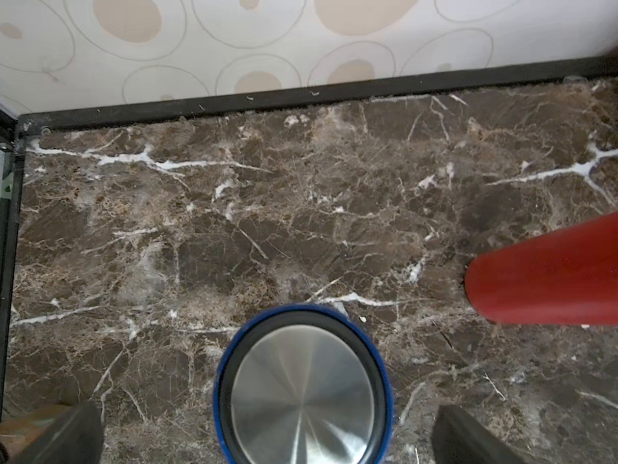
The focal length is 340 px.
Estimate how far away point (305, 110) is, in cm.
38.7
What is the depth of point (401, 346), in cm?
32.7
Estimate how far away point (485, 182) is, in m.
0.358
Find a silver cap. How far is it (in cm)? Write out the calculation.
Pixel: (301, 406)
Edge pixels: (235, 431), (370, 384)
Size in the image = sqrt((370 - 235)^2 + (431 - 384)^2) = 143 px
Real size: about 5.0 cm
Distance = focal length * real size / size in the image = 340 * 5.0 / 143 = 11.9 cm
